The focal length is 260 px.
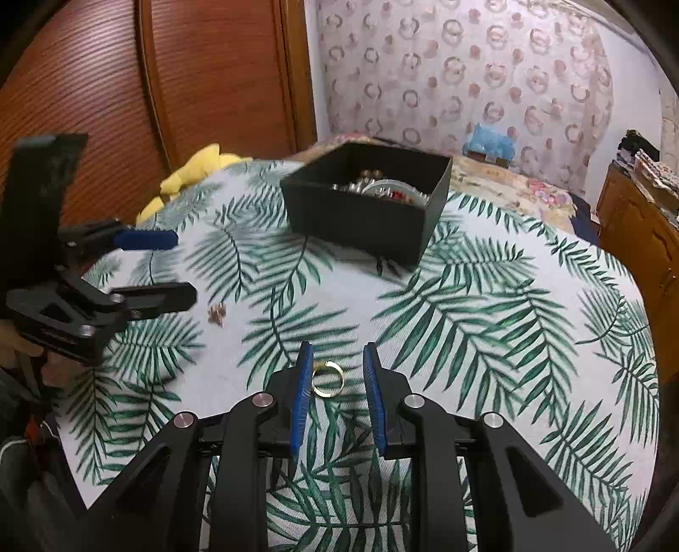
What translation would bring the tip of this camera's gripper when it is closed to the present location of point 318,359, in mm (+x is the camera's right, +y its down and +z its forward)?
(-13, 9, 29)

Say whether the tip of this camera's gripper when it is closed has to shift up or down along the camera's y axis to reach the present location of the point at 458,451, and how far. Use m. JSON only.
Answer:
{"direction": "down", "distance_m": 0.017}

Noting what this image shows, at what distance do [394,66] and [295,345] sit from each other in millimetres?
2172

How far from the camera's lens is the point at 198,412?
134mm

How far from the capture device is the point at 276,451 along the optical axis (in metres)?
0.066

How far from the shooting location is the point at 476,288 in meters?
0.185

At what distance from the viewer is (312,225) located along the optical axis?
0.760ft

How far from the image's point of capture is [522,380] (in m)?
0.128

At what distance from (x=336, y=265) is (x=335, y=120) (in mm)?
2340

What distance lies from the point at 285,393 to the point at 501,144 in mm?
2056

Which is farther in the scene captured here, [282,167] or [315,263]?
[282,167]

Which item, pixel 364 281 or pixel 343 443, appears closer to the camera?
pixel 343 443

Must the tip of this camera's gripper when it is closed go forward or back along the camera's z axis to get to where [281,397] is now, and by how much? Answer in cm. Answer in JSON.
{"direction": "back", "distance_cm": 4.4}

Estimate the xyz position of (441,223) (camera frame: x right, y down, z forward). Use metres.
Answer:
(0.105, -0.064, 0.247)

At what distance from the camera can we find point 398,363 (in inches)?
5.94

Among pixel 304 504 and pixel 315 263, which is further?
pixel 315 263

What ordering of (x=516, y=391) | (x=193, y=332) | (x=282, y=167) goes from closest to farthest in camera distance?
(x=516, y=391), (x=193, y=332), (x=282, y=167)

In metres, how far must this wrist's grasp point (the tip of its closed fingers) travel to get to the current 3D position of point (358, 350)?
0.033

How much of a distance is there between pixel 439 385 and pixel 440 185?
154 mm

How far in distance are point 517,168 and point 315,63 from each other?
6.184 feet

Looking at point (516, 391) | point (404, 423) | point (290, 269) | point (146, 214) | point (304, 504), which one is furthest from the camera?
point (146, 214)

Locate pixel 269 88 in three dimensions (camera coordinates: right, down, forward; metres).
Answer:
(-0.334, -0.968, 0.976)

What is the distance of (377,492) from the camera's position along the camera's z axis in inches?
3.93

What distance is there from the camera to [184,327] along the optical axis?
182 mm

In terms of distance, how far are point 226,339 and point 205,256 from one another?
11.3 cm

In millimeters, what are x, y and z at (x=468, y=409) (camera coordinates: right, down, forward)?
(75, 70, 124)

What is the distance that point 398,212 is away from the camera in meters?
0.176
